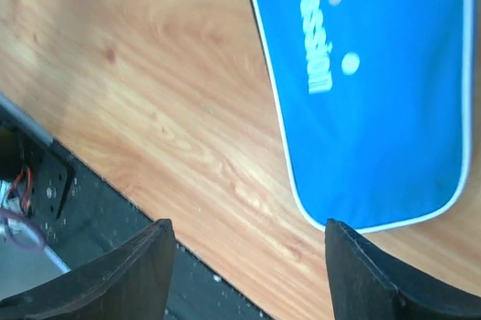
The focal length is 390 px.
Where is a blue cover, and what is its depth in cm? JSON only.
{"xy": [367, 26], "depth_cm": 21.3}
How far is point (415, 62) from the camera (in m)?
0.208
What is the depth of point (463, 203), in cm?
22.9
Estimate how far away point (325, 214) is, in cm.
24.1
